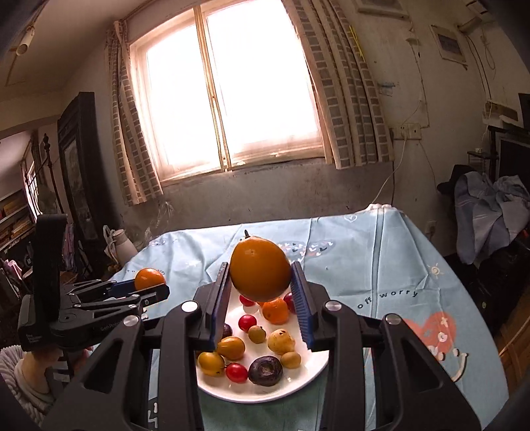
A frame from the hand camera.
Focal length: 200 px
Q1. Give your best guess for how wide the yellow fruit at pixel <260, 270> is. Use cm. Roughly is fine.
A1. 4 centimeters

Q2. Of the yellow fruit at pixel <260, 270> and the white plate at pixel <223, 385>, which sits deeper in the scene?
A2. The white plate

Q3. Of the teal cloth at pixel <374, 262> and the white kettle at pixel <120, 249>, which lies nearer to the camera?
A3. The teal cloth

